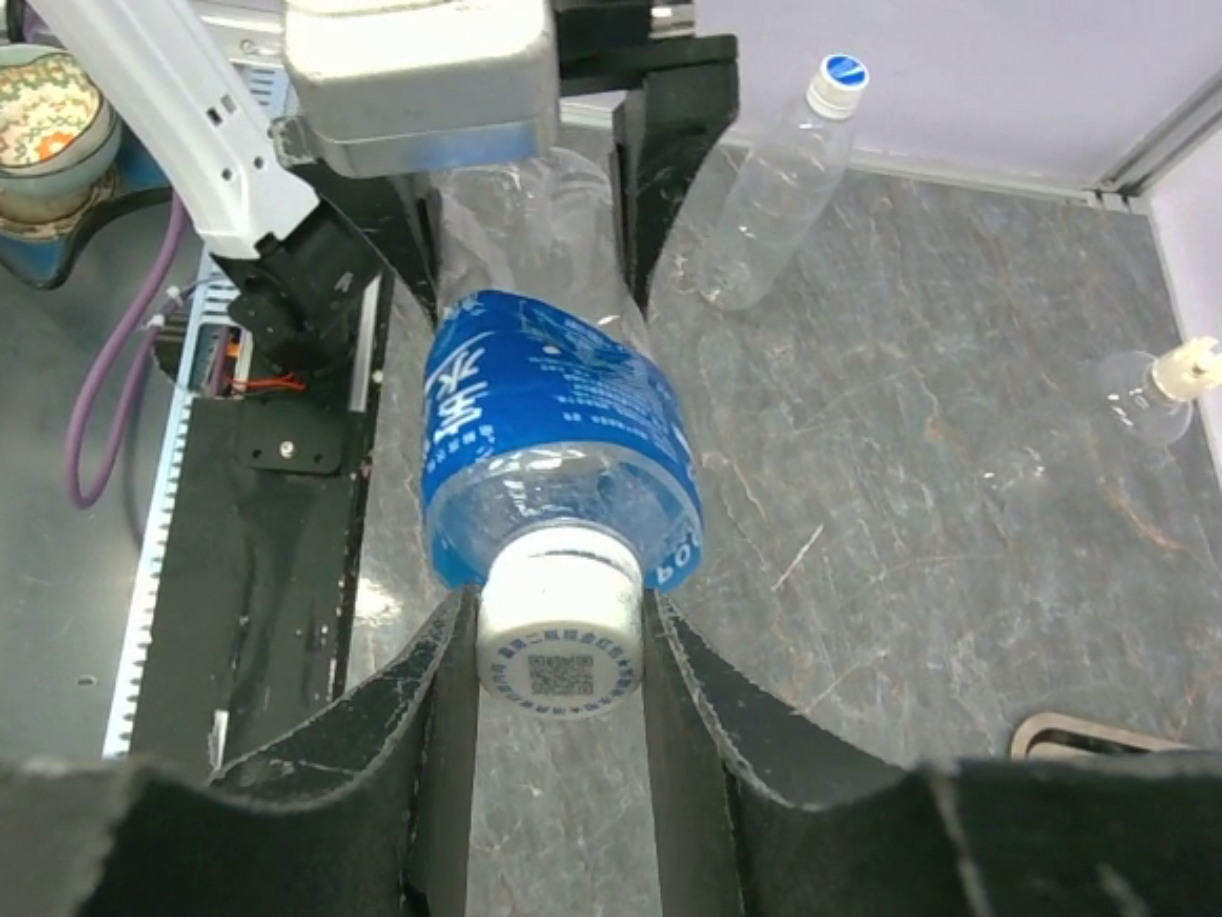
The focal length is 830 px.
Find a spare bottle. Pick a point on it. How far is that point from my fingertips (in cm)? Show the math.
Where the fingertips would meet: at (563, 617), depth ≈ 14.9 cm
Spare bottle: at (772, 173), depth ≈ 54.6 cm
Forward = object depth - fingertip depth = 54.6 - 14.9 = 39.7 cm
Right of the fingertips ≈ 13.4 cm
Down from the fingertips ≈ -24.0 cm
Total distance = √(forward² + right² + down²) = √(39.7² + 13.4² + (-24.0)²) = 48.3 cm
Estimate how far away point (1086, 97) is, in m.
0.757
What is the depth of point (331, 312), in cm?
48.5
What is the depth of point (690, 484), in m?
0.183
